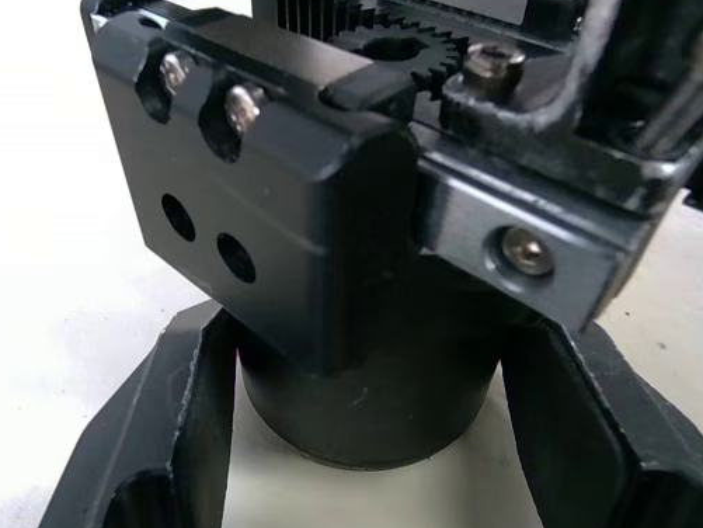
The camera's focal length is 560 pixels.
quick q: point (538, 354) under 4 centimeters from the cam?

nope

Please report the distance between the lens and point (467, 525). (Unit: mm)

Maybe 89 millimeters.

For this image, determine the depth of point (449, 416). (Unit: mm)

Approximately 85 millimeters.

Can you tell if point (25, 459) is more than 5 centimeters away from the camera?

yep

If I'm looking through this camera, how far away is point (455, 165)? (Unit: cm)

It's 5.4 centimeters away.

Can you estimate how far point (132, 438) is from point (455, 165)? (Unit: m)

Straight line: 0.045 meters.

